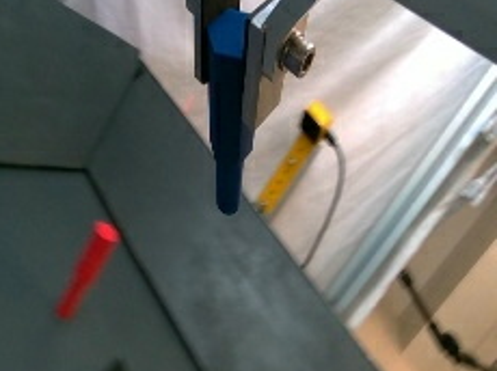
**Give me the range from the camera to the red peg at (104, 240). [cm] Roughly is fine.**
36 cm

